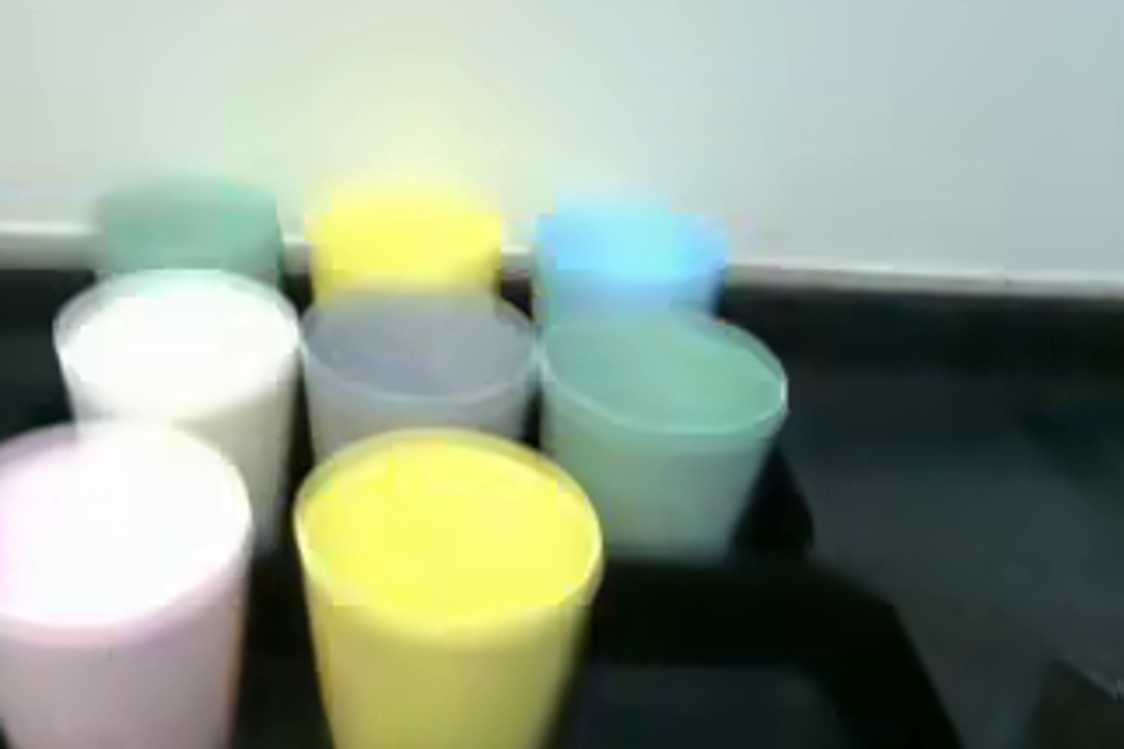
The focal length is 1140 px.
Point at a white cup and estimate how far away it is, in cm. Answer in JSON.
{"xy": [176, 337], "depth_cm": 38.5}
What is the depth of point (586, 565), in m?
0.27
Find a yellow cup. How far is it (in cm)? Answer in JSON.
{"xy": [449, 526], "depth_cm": 31.2}
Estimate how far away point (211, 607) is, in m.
0.26
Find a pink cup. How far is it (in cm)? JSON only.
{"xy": [89, 519], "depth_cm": 29.5}
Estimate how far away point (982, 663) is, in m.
0.37
